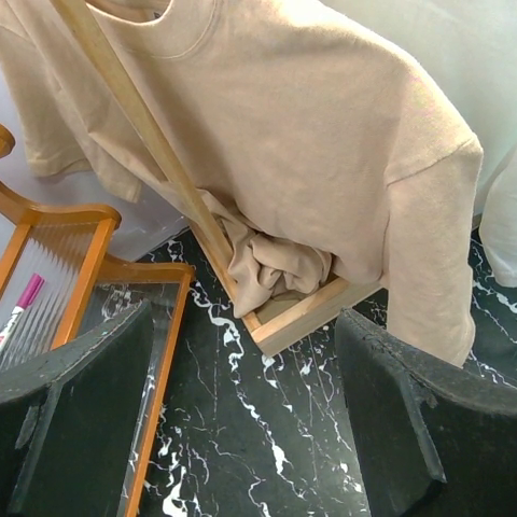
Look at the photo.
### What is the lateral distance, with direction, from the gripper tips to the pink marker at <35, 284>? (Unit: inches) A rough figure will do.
left by 9

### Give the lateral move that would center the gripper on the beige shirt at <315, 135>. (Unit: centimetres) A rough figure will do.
right by 4

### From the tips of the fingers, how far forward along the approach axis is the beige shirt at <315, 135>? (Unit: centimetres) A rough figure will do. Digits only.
13

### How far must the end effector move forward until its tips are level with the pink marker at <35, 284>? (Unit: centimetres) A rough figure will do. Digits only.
20

